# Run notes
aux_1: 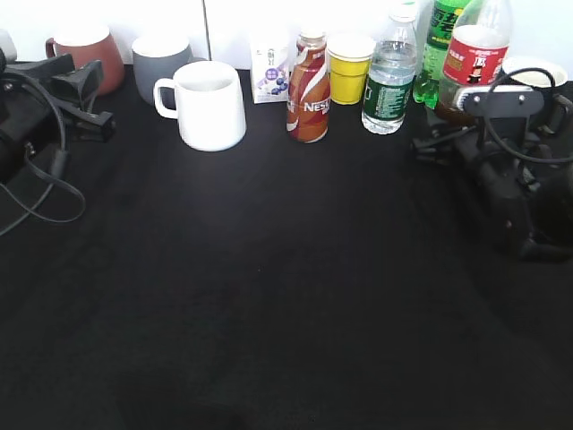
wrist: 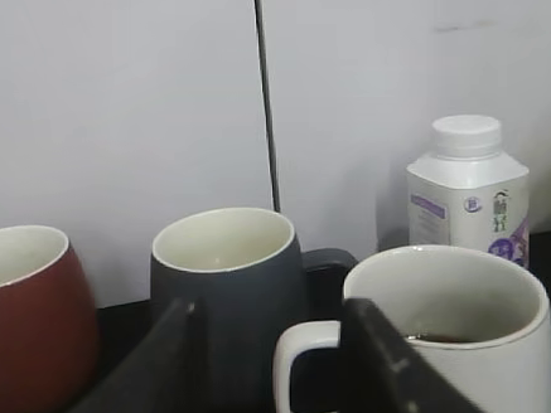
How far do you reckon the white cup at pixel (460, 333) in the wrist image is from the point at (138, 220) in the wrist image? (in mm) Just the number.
238
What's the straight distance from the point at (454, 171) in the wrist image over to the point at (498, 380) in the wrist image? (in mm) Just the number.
166
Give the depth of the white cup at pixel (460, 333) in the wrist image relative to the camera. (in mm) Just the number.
271
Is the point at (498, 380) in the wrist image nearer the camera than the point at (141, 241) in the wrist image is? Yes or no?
Yes.
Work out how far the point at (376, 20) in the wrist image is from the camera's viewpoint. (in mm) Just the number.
419
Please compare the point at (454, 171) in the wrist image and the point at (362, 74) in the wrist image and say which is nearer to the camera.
point at (454, 171) in the wrist image
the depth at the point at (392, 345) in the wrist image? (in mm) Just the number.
97
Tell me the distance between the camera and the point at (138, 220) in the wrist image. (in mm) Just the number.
428
